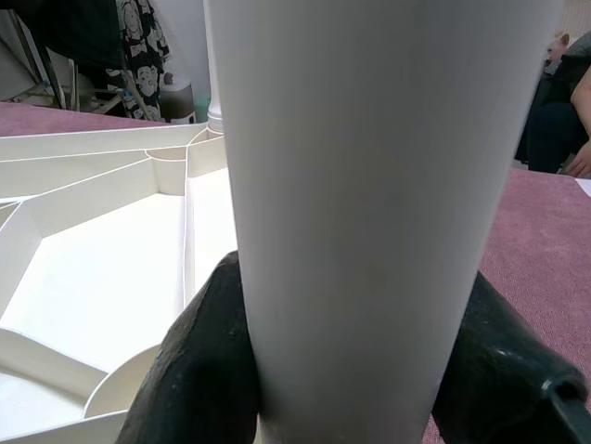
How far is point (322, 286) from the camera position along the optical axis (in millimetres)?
53

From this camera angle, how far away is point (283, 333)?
57 millimetres

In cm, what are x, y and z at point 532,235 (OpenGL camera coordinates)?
(23.4, -1.3, -36.6)

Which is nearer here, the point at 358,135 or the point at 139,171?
the point at 358,135

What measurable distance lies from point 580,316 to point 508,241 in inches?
3.70

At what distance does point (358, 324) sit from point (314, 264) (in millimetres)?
11

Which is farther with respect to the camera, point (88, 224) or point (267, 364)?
point (88, 224)

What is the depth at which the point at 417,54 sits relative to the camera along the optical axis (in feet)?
0.14

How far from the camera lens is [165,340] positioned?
2.44 inches

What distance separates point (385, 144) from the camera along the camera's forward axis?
48 mm

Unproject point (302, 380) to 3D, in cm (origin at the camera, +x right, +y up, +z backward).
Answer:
(0.1, -2.5, -5.9)

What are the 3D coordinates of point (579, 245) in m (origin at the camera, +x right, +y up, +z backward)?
(0.273, -0.023, -0.355)

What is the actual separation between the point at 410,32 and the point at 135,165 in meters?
0.33

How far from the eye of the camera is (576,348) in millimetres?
254

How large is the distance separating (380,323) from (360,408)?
0.02 meters

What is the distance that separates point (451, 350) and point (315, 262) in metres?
0.03

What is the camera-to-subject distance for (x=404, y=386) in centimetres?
5.9

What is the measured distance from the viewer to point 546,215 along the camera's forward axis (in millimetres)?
395

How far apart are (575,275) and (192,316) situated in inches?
14.41

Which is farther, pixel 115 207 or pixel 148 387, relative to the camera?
pixel 115 207

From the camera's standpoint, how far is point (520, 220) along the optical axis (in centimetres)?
38.8
